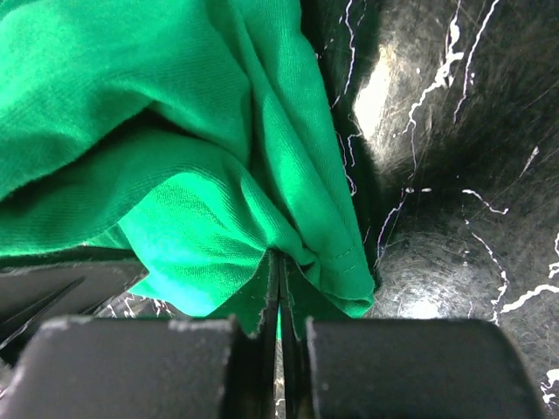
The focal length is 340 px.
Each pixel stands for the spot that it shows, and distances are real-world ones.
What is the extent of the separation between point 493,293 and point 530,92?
6.5 cm

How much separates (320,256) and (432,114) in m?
0.061

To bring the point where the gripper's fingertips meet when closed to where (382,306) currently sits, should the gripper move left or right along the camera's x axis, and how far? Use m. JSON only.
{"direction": "right", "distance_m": 0.044}

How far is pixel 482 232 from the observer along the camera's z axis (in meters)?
0.106

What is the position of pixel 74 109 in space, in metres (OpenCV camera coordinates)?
(-0.051, -0.026, 0.083)

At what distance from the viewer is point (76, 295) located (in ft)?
0.609

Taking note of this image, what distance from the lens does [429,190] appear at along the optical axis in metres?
0.110

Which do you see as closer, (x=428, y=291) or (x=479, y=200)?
(x=479, y=200)

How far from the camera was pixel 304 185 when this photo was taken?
0.372 ft

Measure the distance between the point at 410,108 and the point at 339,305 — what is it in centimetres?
7.8

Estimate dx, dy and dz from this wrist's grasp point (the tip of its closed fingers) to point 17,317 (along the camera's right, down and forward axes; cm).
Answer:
(-13.1, 3.3, 1.9)

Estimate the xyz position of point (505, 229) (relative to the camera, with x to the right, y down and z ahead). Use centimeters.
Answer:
(6.7, 0.5, 10.2)

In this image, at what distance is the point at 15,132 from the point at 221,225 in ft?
0.226

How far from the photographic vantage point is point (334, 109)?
0.379 feet

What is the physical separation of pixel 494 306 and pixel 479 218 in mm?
34

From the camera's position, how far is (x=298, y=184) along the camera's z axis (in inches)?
4.48

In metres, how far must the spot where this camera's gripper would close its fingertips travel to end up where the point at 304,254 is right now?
0.027

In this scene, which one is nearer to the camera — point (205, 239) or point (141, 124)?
point (141, 124)

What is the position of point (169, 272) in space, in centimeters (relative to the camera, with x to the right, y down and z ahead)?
(-5.5, 2.9, 16.5)

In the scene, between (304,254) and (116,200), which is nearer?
(116,200)

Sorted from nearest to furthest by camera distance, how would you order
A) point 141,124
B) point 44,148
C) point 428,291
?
point 44,148, point 141,124, point 428,291

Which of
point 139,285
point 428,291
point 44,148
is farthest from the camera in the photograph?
point 139,285

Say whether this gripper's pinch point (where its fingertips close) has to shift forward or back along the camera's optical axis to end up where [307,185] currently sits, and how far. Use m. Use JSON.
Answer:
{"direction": "back", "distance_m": 0.036}

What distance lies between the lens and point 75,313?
0.189 m

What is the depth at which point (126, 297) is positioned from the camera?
0.337m

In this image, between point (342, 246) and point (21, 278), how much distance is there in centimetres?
15.5

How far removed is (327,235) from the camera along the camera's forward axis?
120 millimetres
